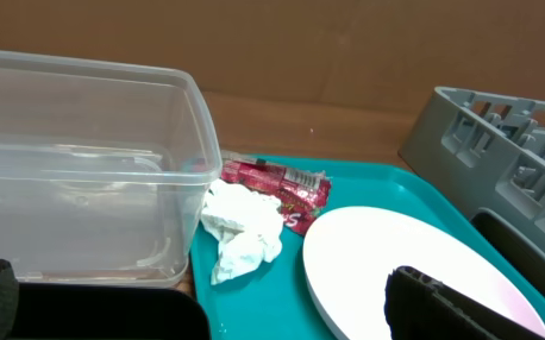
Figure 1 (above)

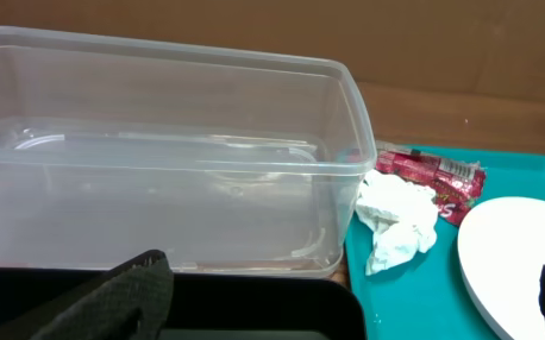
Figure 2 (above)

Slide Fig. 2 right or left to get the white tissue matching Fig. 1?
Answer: left
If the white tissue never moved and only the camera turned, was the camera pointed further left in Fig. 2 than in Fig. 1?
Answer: yes
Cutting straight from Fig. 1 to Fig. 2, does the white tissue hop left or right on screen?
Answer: right
